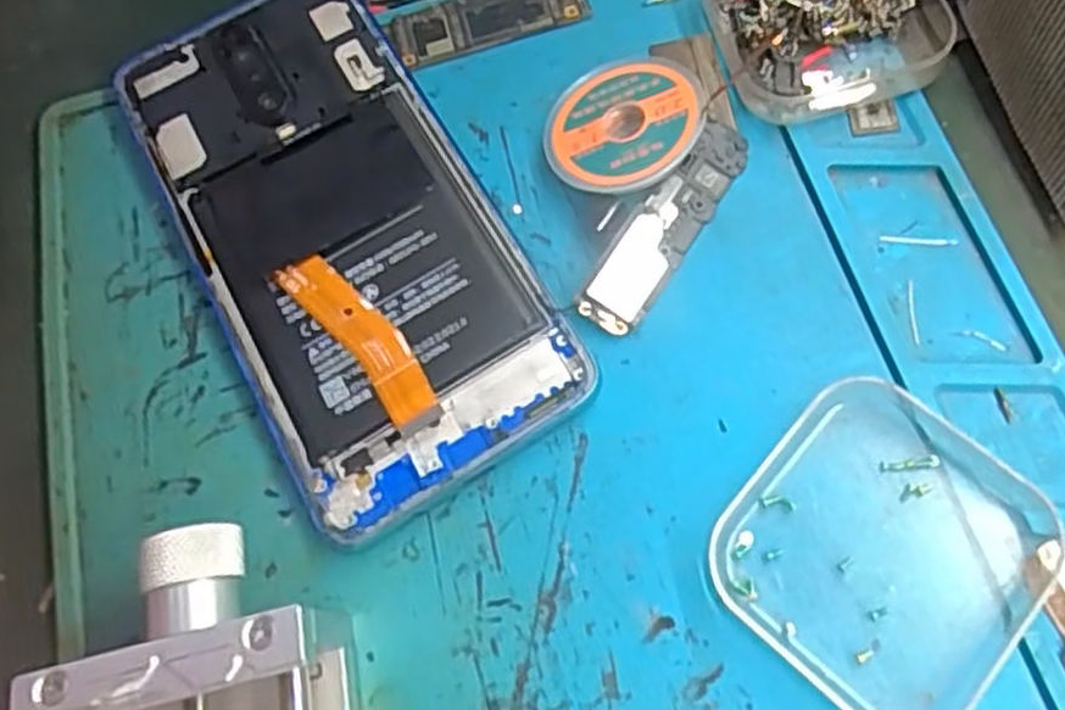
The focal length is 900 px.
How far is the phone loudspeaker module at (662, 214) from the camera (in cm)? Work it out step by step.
Edge pixels: (732, 125), (595, 324)
True size: about 6.5 cm
Apparent size = sqrt((732 - 595)^2 + (324 - 125)^2) = 242 px
Distance = focal length * true size / apparent size = 900 * 6.5 / 242 = 24.2 cm
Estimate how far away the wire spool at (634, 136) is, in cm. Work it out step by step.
Edge pixels: (545, 127), (702, 127)
True size: about 4.3 cm
Apparent size = 702 - 545 = 157 px
Distance = focal length * true size / apparent size = 900 * 4.3 / 157 = 24.6 cm
